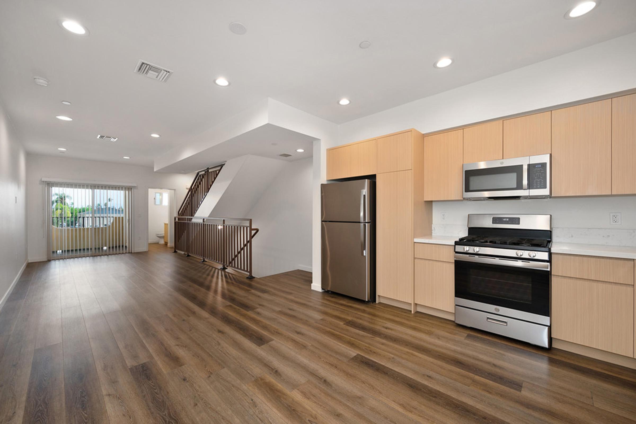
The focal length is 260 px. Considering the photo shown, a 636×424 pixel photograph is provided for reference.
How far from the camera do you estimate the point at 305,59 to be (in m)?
2.60

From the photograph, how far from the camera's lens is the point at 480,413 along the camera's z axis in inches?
63.7

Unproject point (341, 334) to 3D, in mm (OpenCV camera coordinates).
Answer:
(239, 1256, 2680)

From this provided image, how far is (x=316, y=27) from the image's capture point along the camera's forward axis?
2160 millimetres

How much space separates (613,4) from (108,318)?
548cm

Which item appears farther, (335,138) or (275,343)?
(335,138)

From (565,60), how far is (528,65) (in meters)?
0.28

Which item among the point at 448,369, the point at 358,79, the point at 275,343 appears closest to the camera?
the point at 448,369

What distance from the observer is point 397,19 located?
207cm

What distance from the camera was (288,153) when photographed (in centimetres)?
521

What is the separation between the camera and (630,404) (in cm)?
170

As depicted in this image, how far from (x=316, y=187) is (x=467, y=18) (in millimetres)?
2749

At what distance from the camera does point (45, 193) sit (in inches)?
268

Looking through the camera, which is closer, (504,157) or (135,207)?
(504,157)

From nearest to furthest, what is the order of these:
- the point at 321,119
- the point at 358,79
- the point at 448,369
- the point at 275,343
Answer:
the point at 448,369, the point at 275,343, the point at 358,79, the point at 321,119

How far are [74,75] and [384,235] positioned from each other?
404 centimetres

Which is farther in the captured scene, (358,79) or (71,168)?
(71,168)

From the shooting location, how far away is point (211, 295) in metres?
3.90

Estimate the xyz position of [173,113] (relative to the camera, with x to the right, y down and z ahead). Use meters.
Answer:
(-2.21, -1.50, 3.97)

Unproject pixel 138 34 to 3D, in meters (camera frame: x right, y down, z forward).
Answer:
(-1.52, -1.51, 2.21)

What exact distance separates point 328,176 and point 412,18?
7.92 ft

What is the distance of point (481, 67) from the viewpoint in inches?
107

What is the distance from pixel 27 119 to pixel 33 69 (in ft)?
7.16
